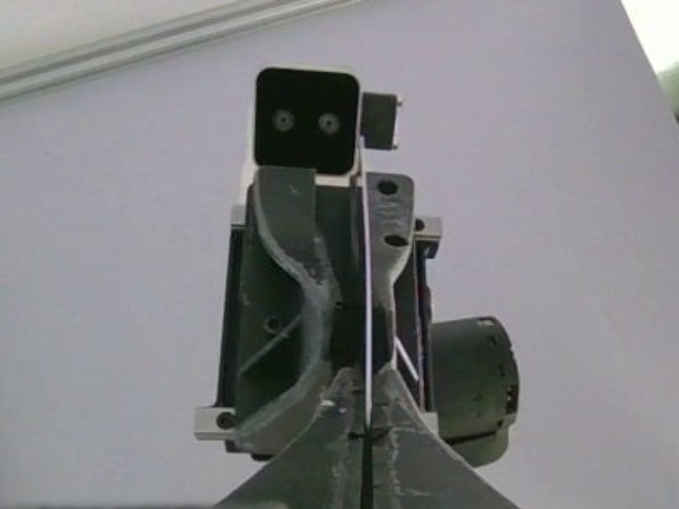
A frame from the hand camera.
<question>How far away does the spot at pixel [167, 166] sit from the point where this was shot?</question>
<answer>0.875 meters</answer>
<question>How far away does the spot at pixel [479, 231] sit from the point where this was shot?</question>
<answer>0.858 meters</answer>
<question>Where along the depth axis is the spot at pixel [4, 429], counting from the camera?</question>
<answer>0.790 meters</answer>
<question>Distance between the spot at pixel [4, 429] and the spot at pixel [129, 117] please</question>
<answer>0.386 meters</answer>
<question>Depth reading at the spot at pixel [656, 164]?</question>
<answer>0.885 meters</answer>
